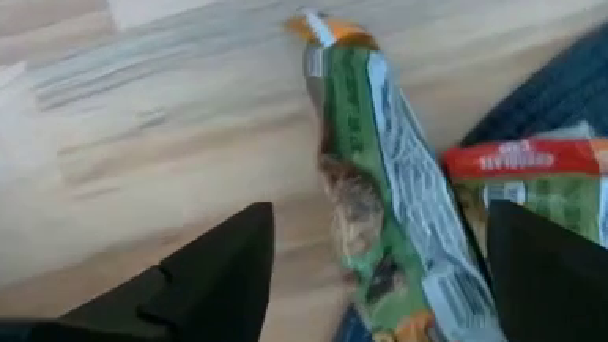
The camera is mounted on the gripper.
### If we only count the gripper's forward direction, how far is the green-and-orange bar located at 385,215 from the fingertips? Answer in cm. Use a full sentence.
Along where the gripper points, the separation between its tips and the green-and-orange bar located at 385,215 is 1.6 centimeters.

